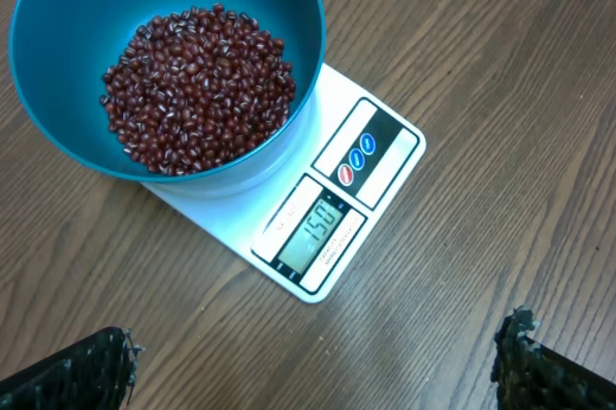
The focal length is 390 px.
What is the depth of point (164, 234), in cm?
28.5
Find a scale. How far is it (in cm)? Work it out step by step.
Pixel: (294, 206)
Edge pixels: (229, 247), (350, 80)
Span in pixels = √((350 − 229)² + (247 − 80)²) = 206 px
True span ≈ 14.9 cm
Distance from the camera = focal length × true span / span in pixels = 390 × 14.9 / 206 = 28.2 cm
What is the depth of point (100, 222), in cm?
28.6
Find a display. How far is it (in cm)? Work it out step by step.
Pixel: (312, 235)
Edge pixels: (289, 265), (332, 206)
Span in pixels = √((332 − 289)² + (265 − 206)²) = 73 px
True span ≈ 5.1 cm
Distance from the camera = focal length × true span / span in pixels = 390 × 5.1 / 73 = 27.2 cm
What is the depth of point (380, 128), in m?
0.284
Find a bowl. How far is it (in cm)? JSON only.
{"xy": [70, 36], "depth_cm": 23.0}
